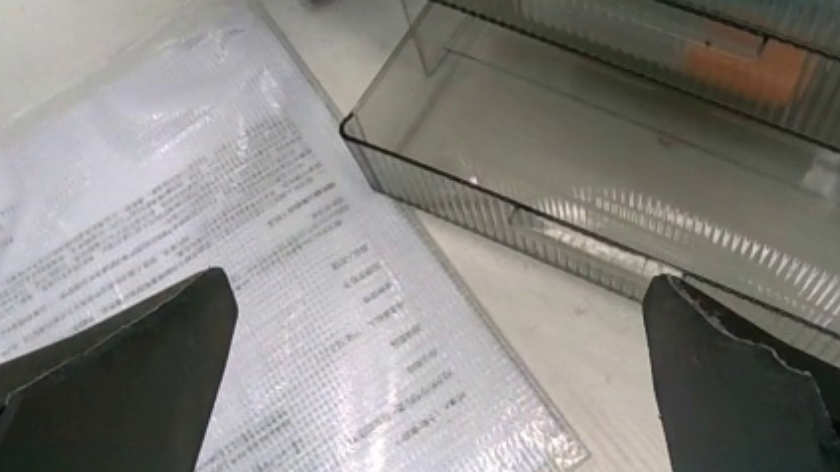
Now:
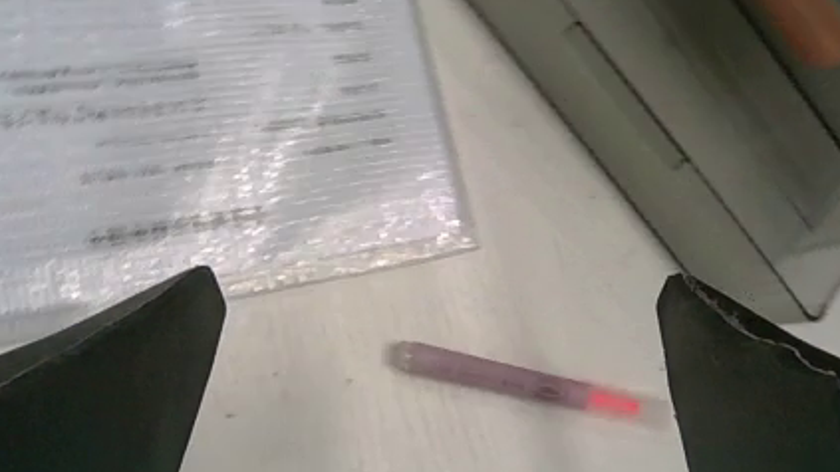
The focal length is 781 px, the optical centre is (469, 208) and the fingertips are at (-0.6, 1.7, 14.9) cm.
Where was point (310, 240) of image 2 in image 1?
out of view
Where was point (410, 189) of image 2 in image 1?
[500, 431]
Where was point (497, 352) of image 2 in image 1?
out of view
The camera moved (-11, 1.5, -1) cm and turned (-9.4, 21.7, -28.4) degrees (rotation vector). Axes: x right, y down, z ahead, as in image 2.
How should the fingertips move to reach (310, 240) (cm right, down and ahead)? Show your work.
Match in image 1: out of view, so can't triangulate
Estimated depth ≈ 29.1 cm
Right of the camera = (x - centre x) × depth / focal length = (310 - 469) × 29.1 / 781 = -5.9 cm
Down from the camera = (y - centre y) × depth / focal length = (240 - 208) × 29.1 / 781 = 1.2 cm
Offset = (right, down, depth) - fingertips = (-5.9, 1.2, 29.1) - (-0.6, 1.7, 14.9) = (-5.3, -0.5, 14.2) cm
Would the fingertips close on that exact spot? no
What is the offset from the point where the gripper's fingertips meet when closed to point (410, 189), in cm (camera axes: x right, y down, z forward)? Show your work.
Match in image 1: (500, 431)
Lens distortion: small
Corrected for the turn = (500, 431) rotated by (9.4, -21.7, 28.4) degrees = (122, 226)
Shift in x = 122 - 410 = -288 px
Pixels from centre = 122 - 469 = -347 px
Depth = (focal length × move right - pixels from centre × move ahead) / shift = (781 × (-11) - (-347) × (-1)) / (-288) = (-8591 - 347) / (-288) = -8938 / (-288) = 31.0 cm
Right of the camera = (x - centre x) × depth / focal length = (410 - 469) × 31.0 / 781 = -2.3 cm
Down from the camera = (y - centre y) × depth / focal length = (189 - 208) × 31.0 / 781 = -0.8 cm
Offset = (right, down, depth) - fingertips = (-2.3, -0.8, 31.0) - (-0.6, 1.7, 14.9) = (-1.7, -2.5, 16.1) cm
Would the fingertips close on that exact spot? no
